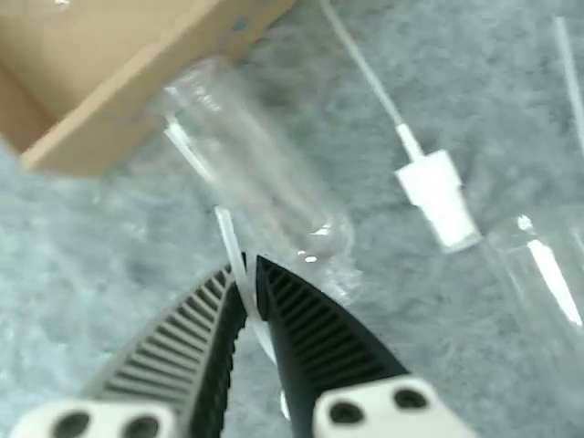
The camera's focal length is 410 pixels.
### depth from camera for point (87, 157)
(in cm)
17.0

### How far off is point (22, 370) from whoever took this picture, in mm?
205

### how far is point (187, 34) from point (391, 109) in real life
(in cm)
10.1

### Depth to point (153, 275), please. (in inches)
8.0

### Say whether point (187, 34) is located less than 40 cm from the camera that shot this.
Yes

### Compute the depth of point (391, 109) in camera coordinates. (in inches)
7.8

